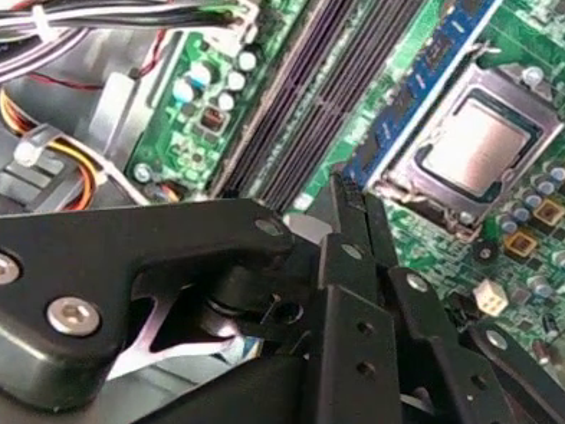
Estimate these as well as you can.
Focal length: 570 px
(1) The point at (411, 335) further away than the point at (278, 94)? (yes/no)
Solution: no
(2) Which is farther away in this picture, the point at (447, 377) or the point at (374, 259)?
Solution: the point at (374, 259)
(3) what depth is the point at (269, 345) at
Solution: ~11.3 cm
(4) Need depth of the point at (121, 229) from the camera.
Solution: ~9.6 cm
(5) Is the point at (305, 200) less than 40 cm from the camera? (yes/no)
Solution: yes
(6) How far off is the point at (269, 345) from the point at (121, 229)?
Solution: ~3.8 cm
